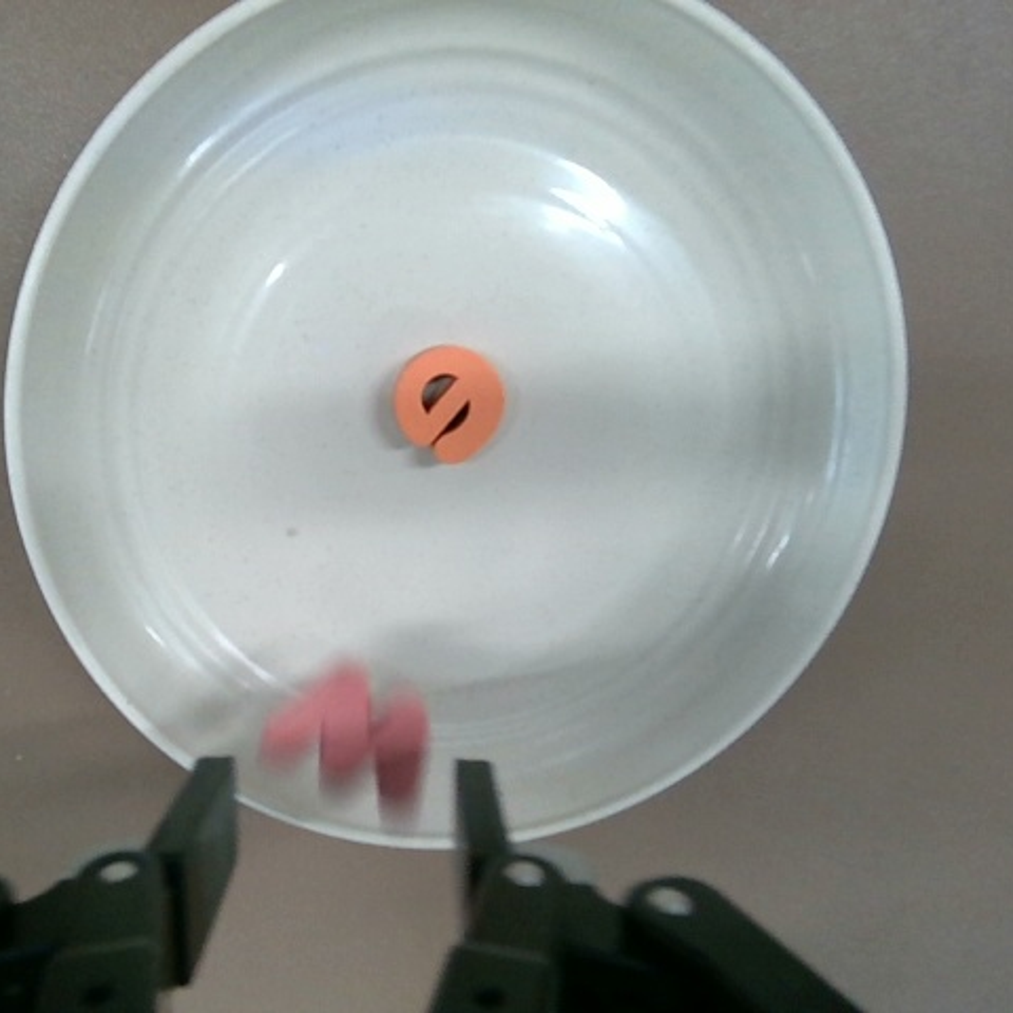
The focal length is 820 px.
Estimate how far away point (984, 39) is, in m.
0.192
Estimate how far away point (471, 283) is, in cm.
19.0
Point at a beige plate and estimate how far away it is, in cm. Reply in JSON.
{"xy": [146, 315], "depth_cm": 17.9}
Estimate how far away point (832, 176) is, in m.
0.171
